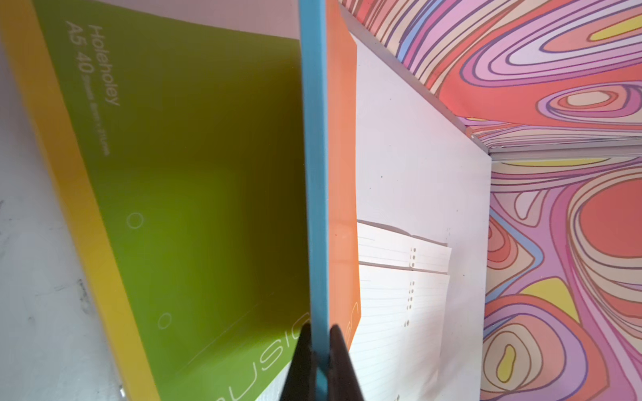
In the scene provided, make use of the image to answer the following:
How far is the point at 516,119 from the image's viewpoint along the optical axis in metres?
0.546

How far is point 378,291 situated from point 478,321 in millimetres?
500

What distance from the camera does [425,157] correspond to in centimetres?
39.6

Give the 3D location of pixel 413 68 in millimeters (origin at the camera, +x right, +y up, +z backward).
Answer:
(134, 181, -385)

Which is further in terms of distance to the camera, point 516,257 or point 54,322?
point 516,257

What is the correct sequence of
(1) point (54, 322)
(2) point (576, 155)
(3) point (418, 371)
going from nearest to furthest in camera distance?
1. (1) point (54, 322)
2. (3) point (418, 371)
3. (2) point (576, 155)

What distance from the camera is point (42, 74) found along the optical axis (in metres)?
0.094

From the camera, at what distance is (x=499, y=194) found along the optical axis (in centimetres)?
75.4

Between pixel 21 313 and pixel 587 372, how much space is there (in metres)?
0.932

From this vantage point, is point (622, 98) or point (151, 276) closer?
point (151, 276)

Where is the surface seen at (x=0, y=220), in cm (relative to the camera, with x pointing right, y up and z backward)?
(-12.5, -0.7, -10.3)

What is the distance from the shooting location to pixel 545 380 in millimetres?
664

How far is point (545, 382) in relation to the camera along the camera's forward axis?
66.5cm

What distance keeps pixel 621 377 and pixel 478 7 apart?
0.776 m

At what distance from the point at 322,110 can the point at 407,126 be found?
31.9 cm

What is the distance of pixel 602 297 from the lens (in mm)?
611

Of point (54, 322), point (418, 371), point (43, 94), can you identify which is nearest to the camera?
point (43, 94)

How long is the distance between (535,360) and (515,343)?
48mm

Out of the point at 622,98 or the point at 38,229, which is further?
the point at 622,98

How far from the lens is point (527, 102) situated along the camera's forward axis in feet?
1.556

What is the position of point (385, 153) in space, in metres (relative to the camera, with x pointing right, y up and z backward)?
(0.075, 0.053, -0.313)

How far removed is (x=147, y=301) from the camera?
0.124m

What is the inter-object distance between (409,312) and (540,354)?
55.5 cm
